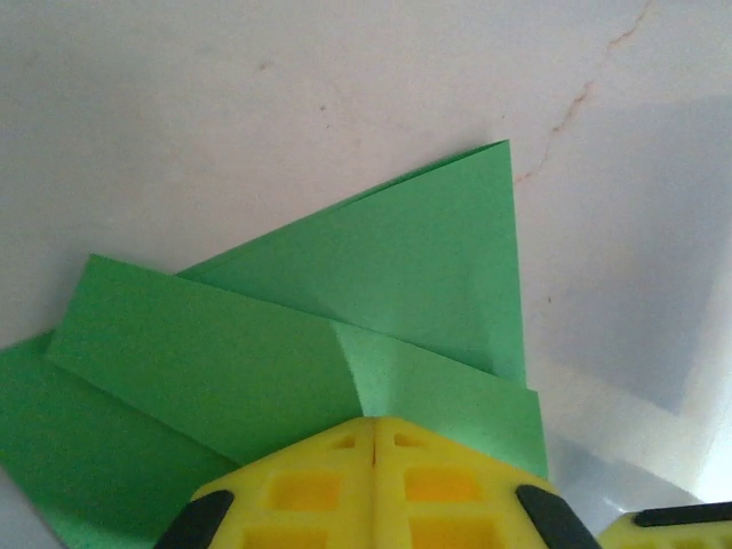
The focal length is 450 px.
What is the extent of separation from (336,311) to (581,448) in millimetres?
127

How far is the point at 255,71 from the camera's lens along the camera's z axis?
0.063m

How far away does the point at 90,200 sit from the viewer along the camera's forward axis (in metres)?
0.056

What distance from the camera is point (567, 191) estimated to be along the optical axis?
116mm

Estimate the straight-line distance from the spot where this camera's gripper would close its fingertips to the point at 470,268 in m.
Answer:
0.042

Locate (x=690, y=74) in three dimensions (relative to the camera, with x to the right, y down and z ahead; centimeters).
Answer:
(10.1, -6.2, 13.8)

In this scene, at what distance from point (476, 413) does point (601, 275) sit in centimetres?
6.3

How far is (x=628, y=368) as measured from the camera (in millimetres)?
166

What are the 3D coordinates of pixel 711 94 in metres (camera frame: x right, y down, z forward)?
(0.117, -0.061, 0.151)

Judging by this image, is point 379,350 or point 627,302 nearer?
point 379,350

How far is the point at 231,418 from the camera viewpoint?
7.4 cm

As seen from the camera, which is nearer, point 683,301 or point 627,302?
point 627,302

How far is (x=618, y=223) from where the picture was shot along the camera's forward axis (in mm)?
135

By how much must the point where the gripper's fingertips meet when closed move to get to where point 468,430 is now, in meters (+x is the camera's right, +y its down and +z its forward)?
(0.023, 0.003, 0.014)

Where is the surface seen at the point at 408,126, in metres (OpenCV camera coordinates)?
(0.008, -0.027, 0.081)

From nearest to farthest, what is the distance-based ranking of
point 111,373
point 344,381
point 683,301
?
point 111,373
point 344,381
point 683,301

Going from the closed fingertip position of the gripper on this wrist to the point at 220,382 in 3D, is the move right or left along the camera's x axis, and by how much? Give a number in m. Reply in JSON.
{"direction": "left", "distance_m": 0.025}

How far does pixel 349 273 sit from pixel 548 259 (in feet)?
0.205

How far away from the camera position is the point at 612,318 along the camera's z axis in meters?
0.149

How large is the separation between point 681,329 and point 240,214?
0.649 ft

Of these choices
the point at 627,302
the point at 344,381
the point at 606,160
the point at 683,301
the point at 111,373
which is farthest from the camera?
the point at 683,301

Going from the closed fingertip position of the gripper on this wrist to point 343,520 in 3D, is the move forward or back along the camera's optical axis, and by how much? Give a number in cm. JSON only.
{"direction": "back", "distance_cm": 3.7}

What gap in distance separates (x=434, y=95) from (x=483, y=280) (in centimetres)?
4.2

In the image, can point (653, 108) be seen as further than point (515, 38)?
Yes

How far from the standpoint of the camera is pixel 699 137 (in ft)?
0.503

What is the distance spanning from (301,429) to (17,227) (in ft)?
0.174

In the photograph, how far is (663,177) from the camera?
0.477 feet
